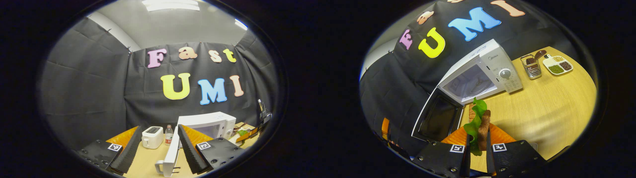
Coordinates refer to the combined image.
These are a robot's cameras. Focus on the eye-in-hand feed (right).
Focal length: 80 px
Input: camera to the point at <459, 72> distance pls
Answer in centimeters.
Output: Its depth is about 32.3 cm.
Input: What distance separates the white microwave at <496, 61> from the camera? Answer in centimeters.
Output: Approximately 25.2 cm.
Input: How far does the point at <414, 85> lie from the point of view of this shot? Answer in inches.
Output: About 39.7 in.
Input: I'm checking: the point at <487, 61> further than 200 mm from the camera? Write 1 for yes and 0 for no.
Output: 1
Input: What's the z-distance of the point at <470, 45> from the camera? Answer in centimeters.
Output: It's 53.6 cm away.
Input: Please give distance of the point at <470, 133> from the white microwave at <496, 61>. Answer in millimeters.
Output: That's roughly 253 mm.
